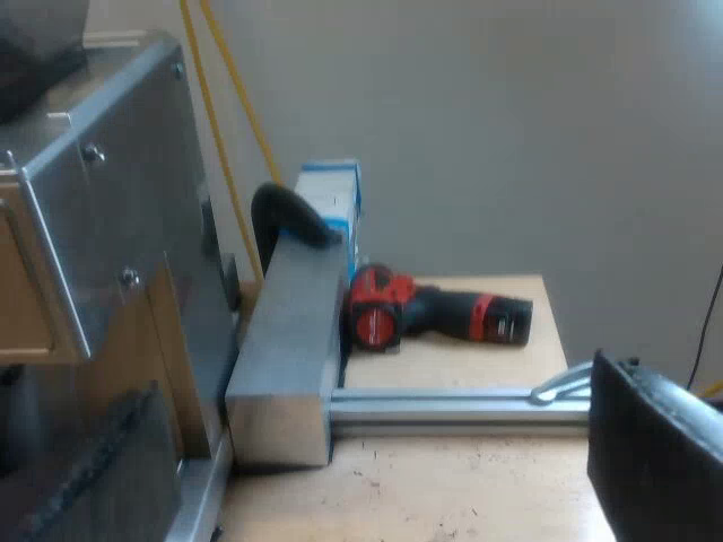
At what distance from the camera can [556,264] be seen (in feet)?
4.072

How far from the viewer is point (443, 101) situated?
43.52 inches

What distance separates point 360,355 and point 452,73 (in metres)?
0.563

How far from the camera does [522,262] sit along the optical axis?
49.03 inches

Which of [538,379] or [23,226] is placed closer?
[23,226]

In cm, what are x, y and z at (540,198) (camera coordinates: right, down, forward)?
(28.8, -14.5, 117.9)

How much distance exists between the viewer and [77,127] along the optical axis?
0.338 meters

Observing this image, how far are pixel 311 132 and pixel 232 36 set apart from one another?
0.191 m

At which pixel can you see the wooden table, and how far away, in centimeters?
[452,486], 55.5 centimeters

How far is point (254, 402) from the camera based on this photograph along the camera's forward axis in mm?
547

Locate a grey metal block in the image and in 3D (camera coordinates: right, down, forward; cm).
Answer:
(288, 360), at (-7.0, 6.5, 57.9)

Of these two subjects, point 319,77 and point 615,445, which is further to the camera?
point 319,77

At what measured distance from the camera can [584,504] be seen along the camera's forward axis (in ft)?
1.747

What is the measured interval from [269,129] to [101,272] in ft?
2.761

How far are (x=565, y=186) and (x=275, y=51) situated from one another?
0.524m

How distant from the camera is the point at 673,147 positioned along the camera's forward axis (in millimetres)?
1120

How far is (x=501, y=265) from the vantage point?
1.252 metres

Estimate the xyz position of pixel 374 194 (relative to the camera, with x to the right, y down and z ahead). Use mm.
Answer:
(5, -155, 1202)

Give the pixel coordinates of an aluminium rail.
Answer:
[452,407]

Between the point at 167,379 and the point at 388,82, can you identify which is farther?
the point at 388,82
